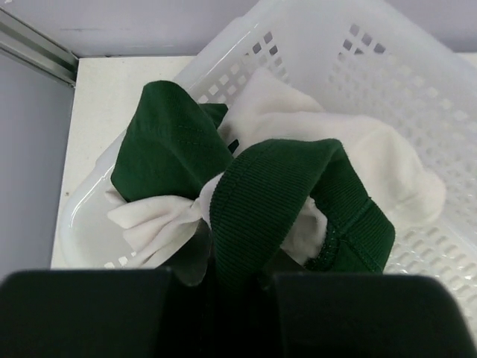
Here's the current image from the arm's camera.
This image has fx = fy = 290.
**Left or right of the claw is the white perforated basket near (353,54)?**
Right.

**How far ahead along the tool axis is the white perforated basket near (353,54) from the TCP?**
Around 11.2 centimetres.

